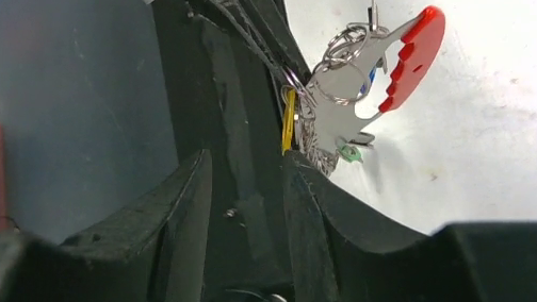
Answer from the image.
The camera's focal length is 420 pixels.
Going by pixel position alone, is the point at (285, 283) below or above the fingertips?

In the picture, the point at (285, 283) is below the fingertips.

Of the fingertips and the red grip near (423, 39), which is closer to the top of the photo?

The red grip near (423, 39) is nearer the top of the photo than the fingertips.

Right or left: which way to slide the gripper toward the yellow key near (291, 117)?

Going by the photo, right.

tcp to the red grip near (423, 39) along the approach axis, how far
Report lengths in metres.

0.075m or so.

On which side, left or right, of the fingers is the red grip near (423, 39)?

Should be right.

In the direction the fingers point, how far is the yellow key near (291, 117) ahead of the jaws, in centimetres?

Estimated 3.0cm.

